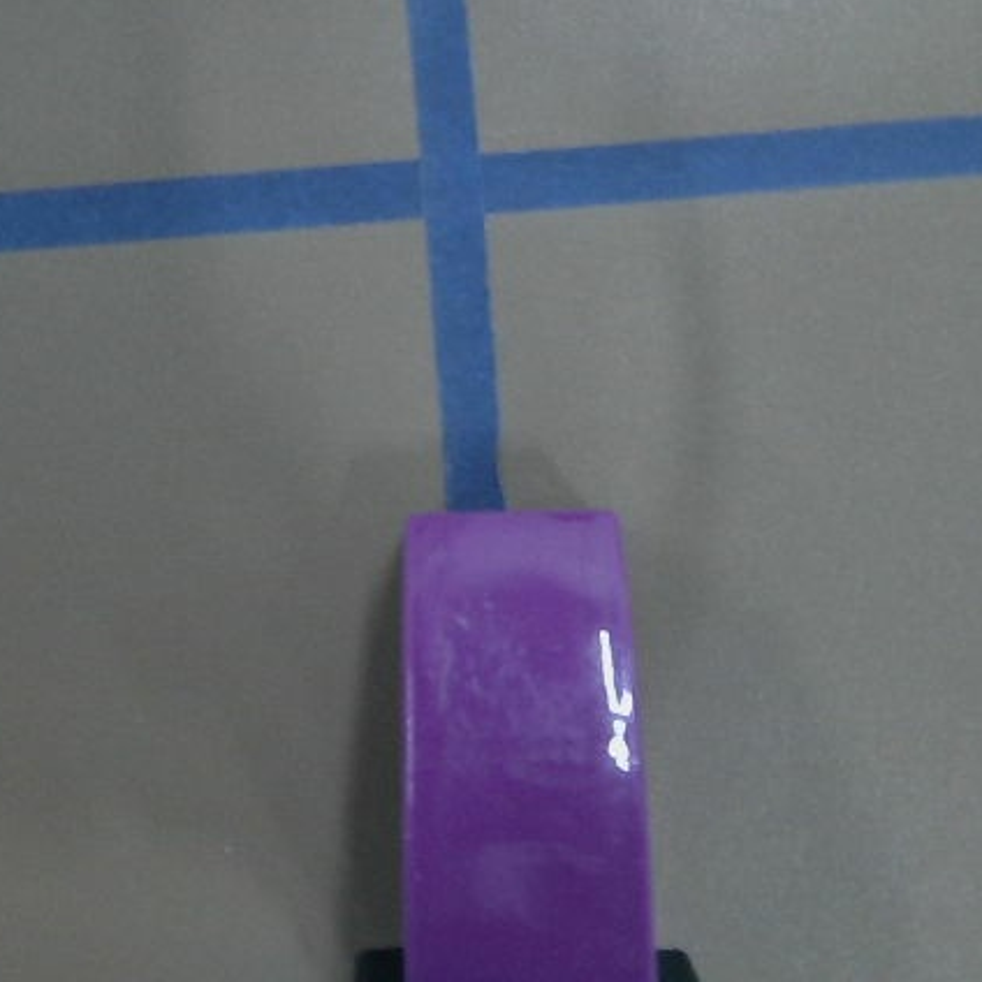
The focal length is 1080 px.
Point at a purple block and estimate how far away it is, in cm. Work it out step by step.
Location: (526, 797)
Edge pixels: (408, 746), (638, 746)
Apparent size = 638 - 408 = 230 px
True size: about 3.0 cm
Distance from the camera = focal length * true size / apparent size = 1080 * 3.0 / 230 = 14.1 cm
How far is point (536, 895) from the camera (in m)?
0.135
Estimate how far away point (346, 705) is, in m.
0.177
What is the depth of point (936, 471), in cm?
17.5
